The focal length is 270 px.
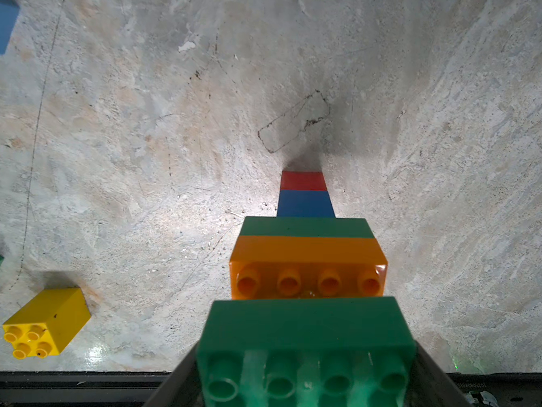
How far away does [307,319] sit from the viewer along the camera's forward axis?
8.4 cm

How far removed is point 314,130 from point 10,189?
0.23m

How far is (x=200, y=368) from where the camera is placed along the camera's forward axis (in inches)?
3.18

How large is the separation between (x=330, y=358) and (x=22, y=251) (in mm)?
284

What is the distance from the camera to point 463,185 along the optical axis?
0.21m

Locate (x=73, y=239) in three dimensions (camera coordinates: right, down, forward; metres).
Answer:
(-0.160, 0.027, 0.248)

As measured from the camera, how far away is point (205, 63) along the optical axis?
7.49 inches

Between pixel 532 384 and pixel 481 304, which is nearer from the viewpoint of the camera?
pixel 481 304

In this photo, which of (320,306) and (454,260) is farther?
(454,260)

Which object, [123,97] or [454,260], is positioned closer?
[123,97]

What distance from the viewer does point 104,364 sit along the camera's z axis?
0.30 meters

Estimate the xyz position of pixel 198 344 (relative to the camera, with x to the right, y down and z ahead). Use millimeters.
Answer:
(-20, 37, 81)

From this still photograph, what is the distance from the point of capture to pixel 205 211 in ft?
0.76

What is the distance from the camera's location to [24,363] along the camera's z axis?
11.98 inches

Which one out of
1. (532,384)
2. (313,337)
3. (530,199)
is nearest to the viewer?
(313,337)

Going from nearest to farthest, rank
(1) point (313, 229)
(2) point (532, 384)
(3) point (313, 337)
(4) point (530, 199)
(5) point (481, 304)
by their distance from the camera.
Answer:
1. (3) point (313, 337)
2. (1) point (313, 229)
3. (4) point (530, 199)
4. (5) point (481, 304)
5. (2) point (532, 384)

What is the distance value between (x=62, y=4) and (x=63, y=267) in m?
0.19

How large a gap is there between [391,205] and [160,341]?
25.2 centimetres

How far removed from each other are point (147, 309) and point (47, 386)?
0.15 m

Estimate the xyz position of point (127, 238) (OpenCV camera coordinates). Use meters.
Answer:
(-0.117, 0.027, 0.245)

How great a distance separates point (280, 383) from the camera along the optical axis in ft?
0.26

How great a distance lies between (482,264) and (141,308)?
0.32 meters

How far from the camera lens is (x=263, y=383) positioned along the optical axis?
0.08 meters
